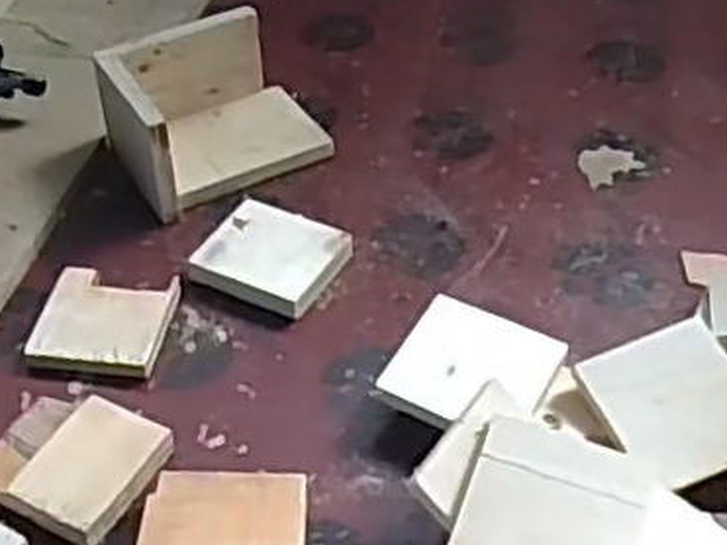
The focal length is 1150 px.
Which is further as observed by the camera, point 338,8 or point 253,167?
point 338,8

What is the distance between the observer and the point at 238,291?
2.621 ft

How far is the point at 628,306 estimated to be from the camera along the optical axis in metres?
0.801

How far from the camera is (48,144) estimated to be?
92.1cm

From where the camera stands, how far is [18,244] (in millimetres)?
841

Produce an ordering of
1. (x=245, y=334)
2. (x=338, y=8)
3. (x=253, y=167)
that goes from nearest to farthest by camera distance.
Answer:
(x=245, y=334) → (x=253, y=167) → (x=338, y=8)

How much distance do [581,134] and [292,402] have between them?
0.358 metres

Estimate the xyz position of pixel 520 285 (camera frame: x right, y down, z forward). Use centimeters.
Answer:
(10.8, 0.8, 81.8)

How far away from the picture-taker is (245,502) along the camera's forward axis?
0.652 meters

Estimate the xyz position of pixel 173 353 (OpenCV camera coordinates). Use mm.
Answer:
(-128, 54, 768)

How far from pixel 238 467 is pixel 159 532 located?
0.080 m

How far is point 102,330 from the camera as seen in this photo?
76.3 centimetres

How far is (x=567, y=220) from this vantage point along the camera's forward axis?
87.0 centimetres

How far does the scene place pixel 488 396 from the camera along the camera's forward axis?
67.9 cm

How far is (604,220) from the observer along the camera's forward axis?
34.27 inches

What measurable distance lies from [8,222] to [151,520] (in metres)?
0.315

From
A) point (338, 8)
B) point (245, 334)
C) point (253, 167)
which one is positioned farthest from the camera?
point (338, 8)

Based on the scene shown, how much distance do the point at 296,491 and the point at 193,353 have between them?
0.148 meters

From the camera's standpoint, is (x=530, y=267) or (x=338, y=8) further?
(x=338, y=8)

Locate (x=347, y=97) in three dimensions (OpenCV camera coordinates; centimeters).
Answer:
(-1.4, -15.2, 99.0)

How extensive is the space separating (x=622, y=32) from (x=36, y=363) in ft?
2.011

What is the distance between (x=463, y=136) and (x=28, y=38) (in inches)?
16.27
